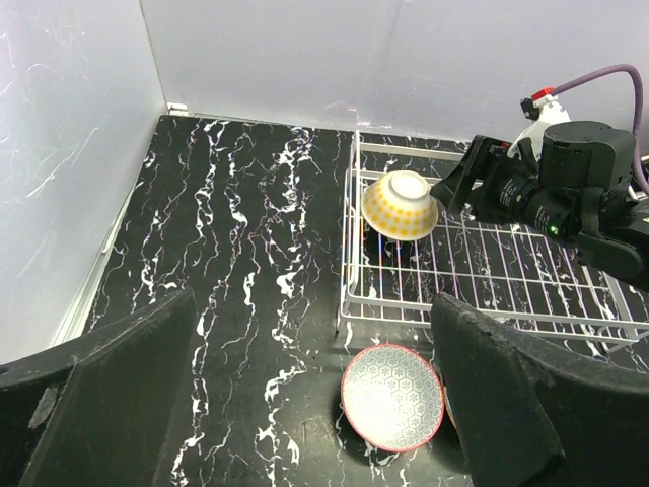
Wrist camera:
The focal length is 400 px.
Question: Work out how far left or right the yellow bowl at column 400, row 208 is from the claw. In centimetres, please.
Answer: right by 11.6

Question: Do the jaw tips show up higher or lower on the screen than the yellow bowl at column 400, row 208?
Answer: lower

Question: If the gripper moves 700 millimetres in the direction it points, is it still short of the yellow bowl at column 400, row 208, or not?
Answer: nope

